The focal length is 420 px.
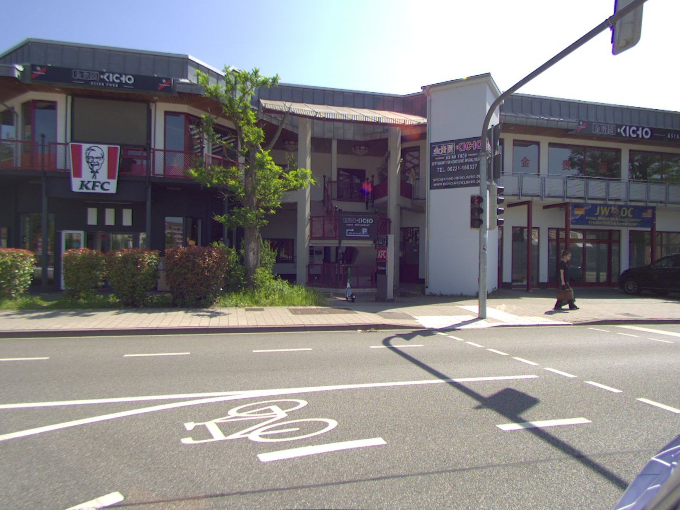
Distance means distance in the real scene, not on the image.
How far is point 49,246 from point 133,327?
977cm

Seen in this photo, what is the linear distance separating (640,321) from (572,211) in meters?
8.95

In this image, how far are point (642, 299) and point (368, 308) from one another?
10914 millimetres

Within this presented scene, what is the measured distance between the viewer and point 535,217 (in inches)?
799

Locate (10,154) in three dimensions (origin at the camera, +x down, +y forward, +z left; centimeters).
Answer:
(-315, 1333, 1070)

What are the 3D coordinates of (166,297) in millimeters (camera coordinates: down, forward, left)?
(1069, 10865, 4533)

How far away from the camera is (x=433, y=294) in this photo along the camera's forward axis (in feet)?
53.1

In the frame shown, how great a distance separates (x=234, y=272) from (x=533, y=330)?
812cm

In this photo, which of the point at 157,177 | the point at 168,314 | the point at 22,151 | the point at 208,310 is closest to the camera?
the point at 168,314

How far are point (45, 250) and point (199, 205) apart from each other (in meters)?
5.44

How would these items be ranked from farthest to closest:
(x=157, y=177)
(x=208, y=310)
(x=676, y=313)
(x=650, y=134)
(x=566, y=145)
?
(x=566, y=145), (x=650, y=134), (x=157, y=177), (x=676, y=313), (x=208, y=310)

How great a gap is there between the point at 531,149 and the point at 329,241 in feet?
44.0

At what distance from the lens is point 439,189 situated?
52.8 ft

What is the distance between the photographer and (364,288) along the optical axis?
16.6 m

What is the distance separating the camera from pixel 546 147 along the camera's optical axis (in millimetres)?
20457

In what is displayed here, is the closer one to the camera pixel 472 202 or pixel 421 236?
pixel 472 202

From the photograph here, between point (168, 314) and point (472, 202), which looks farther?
point (472, 202)

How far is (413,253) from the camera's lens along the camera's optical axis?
21578mm

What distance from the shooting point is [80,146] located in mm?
13666

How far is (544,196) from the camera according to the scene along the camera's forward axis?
18.4 metres

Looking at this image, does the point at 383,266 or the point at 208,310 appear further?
the point at 383,266

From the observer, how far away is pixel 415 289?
17976mm

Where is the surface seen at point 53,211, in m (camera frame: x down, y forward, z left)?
(-1.54, 15.09, 10.47)
